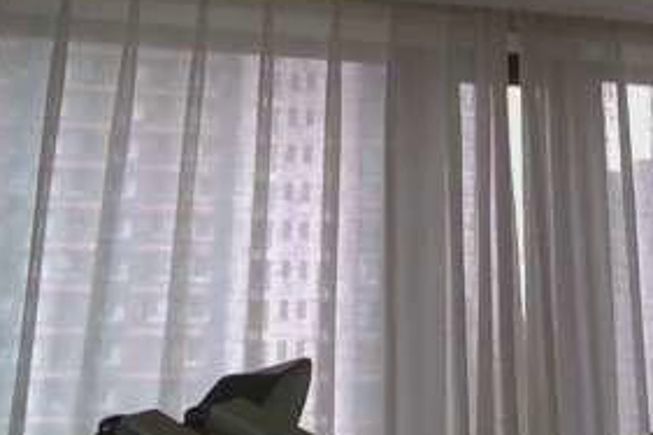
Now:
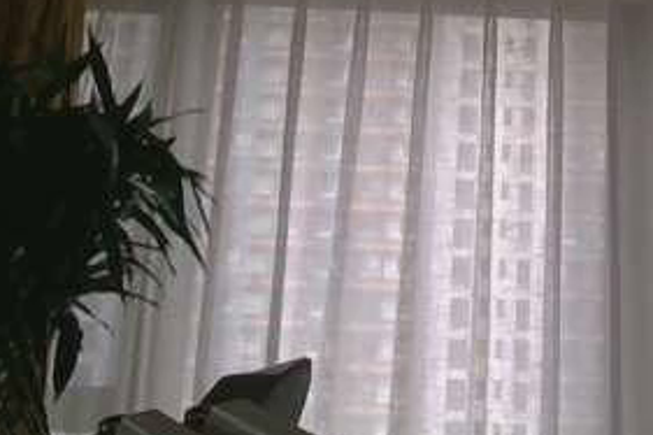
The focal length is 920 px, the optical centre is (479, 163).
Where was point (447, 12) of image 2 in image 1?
[221, 49]
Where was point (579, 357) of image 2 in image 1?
[355, 400]
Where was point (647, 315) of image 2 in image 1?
[423, 355]
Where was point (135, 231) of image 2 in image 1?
out of view
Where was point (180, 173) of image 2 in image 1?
out of view
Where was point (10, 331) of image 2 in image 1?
out of view
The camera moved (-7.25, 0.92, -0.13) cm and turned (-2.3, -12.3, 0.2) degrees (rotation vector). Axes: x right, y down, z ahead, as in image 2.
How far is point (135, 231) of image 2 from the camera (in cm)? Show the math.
Match in image 1: out of view, so can't triangulate
Depth by eye ≈ 250.4 cm
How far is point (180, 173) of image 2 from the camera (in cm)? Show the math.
Match in image 1: out of view, so can't triangulate
Depth by eye ≈ 207.3 cm
